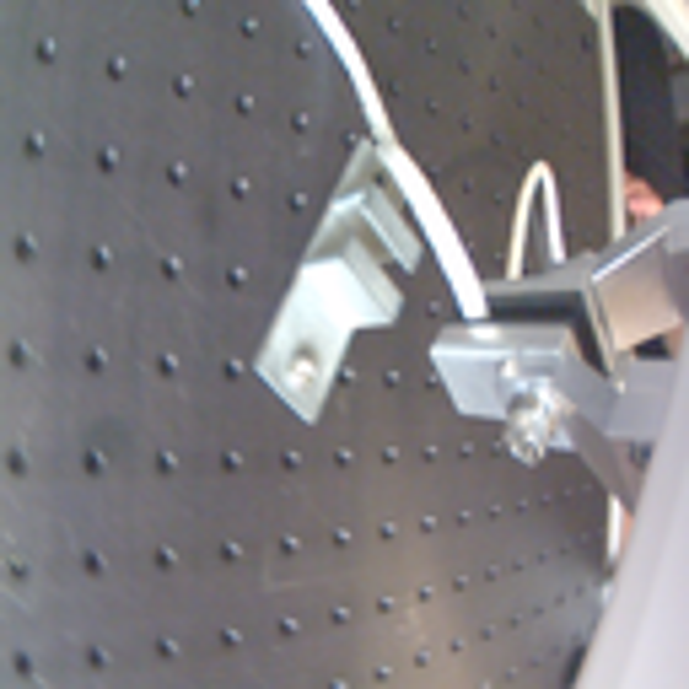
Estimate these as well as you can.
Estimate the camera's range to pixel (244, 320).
approximately 7.9 inches
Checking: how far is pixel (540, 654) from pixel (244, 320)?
approximately 9.6 inches
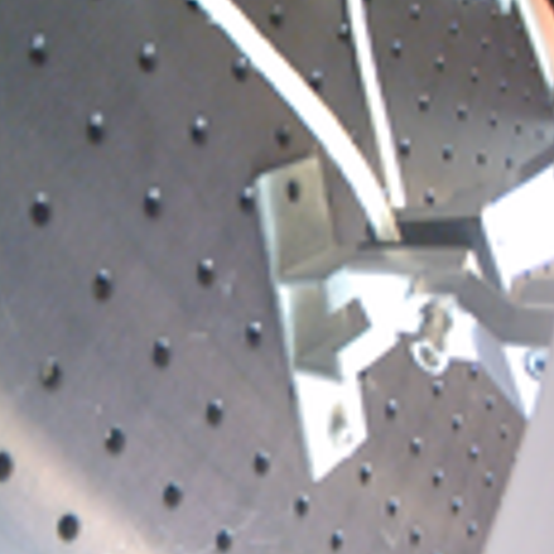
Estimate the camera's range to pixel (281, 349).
approximately 7.1 inches
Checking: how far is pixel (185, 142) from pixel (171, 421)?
approximately 2.6 inches
